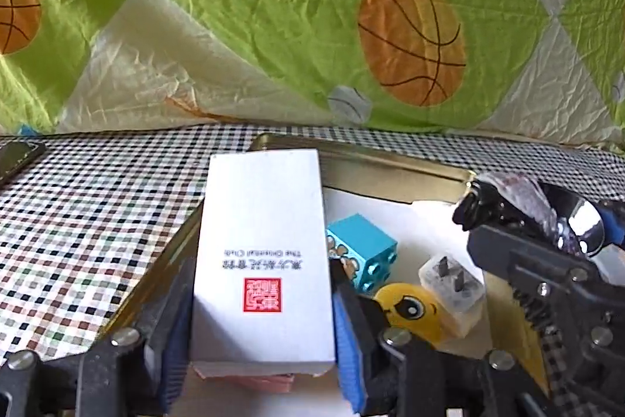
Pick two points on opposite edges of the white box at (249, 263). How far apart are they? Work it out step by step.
True size ≈ 3.9 cm
Edges: (197, 264), (328, 262)
Size in the image = √((328 - 197)² + (264 - 262)²) = 131 px
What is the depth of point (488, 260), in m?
0.111
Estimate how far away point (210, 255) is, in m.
0.107
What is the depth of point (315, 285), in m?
0.099
